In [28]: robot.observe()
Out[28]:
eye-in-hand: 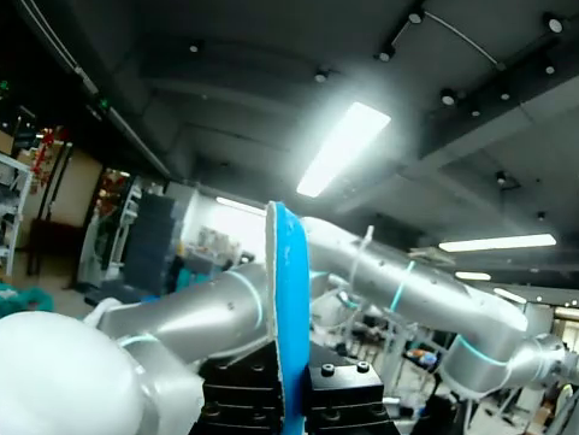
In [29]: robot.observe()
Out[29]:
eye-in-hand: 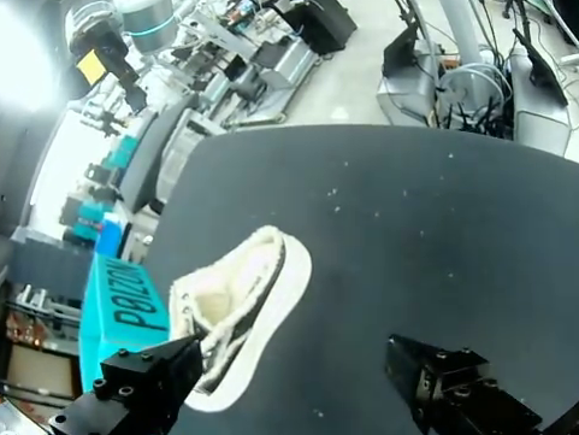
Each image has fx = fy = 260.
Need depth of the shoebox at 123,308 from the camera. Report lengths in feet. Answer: 1.2
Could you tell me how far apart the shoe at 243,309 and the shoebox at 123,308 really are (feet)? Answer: 1.0
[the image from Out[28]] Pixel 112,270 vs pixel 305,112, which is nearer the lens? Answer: pixel 305,112
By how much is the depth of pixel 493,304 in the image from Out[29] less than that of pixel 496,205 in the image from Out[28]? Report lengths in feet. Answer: 8.0
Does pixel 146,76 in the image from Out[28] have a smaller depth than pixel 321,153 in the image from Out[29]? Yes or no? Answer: no
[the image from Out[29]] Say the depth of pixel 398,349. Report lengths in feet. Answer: 0.3
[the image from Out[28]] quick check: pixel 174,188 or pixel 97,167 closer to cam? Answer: pixel 97,167
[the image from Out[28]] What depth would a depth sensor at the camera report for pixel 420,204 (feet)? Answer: 11.5
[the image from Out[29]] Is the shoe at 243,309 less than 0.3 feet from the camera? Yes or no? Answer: no
